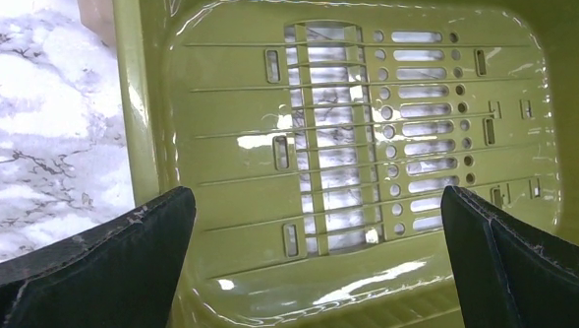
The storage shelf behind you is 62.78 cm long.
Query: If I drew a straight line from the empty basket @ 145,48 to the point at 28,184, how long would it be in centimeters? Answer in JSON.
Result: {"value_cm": 18.7}
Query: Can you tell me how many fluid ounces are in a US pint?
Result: 16 US fluid ounces
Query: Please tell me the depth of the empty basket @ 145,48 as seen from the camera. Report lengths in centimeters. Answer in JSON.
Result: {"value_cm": 15.4}
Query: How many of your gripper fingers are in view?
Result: Two
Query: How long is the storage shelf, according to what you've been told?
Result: 62.78 cm
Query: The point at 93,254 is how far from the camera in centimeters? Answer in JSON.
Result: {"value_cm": 9.3}
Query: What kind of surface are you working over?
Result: A white, grey-veined marble-look surface
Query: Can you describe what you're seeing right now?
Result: I'm looking down into an empty olive-green plastic basket with slots and holes in its base, with my dark gripper fingers at the lower edges of the view.
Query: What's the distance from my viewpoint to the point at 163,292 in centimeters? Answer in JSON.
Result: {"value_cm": 12.9}
